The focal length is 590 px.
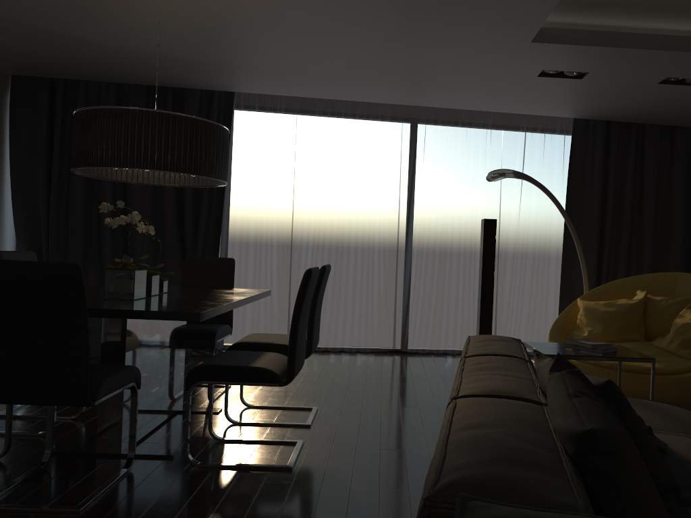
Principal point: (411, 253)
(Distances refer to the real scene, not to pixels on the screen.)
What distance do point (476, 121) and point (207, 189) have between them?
2.85 m

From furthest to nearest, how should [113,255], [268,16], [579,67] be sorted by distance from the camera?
[113,255], [579,67], [268,16]

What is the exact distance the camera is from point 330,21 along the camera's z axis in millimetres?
3756

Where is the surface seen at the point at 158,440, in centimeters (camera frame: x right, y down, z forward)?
(-135, 100, 317)

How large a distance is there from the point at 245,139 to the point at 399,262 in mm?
2016

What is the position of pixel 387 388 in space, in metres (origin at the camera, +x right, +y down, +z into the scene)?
(-0.18, 1.05, 4.63)

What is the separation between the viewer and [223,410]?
3799 millimetres

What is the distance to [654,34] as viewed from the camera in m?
4.00

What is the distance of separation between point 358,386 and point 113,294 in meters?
2.15

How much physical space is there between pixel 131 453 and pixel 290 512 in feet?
3.03

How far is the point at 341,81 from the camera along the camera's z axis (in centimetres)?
506

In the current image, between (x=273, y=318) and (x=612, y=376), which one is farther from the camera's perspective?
(x=273, y=318)

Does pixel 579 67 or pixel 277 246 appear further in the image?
pixel 277 246

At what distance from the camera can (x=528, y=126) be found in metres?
6.47

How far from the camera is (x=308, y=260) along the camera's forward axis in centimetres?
609

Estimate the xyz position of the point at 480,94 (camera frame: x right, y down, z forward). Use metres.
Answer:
(0.62, -1.41, 5.29)

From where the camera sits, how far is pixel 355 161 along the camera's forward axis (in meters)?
6.17

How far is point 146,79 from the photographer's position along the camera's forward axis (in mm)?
5274

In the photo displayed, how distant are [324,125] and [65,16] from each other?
2.66 m

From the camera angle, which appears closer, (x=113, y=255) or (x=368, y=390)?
(x=368, y=390)

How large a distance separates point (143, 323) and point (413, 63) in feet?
8.84

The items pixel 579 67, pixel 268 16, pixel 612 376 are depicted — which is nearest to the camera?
pixel 268 16

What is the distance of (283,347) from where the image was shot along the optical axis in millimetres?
3510
